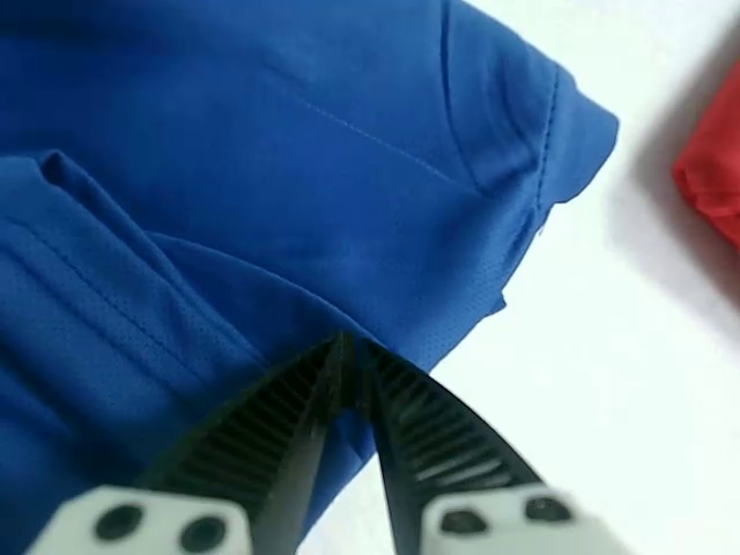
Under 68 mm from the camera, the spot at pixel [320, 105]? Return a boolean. false
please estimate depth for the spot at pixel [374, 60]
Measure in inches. Depth: 6 in.
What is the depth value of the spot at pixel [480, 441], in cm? Somewhere near 9 cm.
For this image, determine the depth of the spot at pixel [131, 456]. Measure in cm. That's 12 cm.
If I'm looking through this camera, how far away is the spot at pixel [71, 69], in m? Depth: 0.13 m.
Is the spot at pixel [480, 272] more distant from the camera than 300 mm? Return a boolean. false
